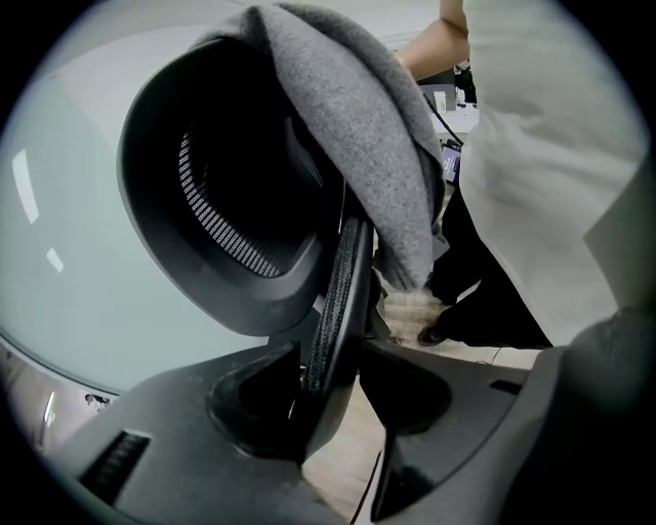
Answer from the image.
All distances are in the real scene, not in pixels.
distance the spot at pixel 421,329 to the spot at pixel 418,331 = 1.0 inches
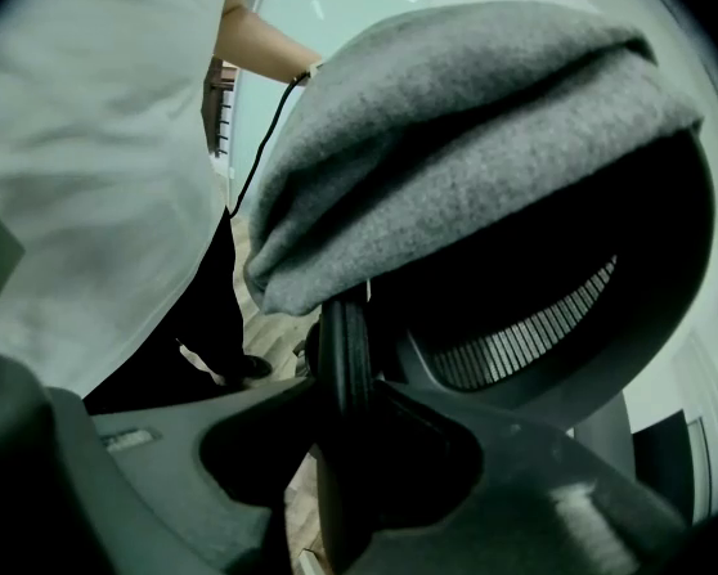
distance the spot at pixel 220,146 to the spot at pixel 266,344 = 99.8 inches
